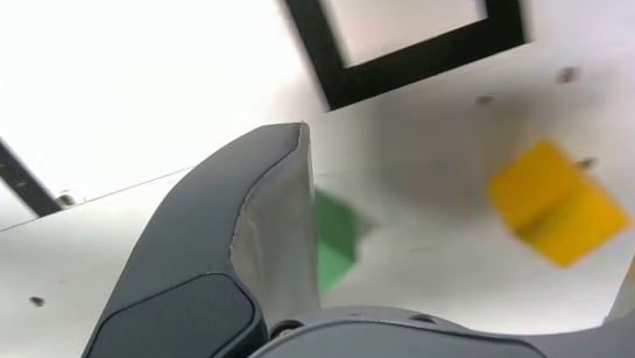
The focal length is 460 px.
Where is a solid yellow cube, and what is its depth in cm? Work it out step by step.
Position in the image: (549, 203)
Edges: (512, 164), (595, 248)
Size in pixels = √((595 - 512)² + (248 - 164)²) = 118 px
Actual size ≈ 5.5 cm
Depth = focal length × actual size / size in pixels = 460 × 5.5 / 118 = 21.4 cm
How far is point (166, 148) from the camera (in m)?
0.243
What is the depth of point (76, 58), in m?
0.216
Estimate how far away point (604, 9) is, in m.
0.195
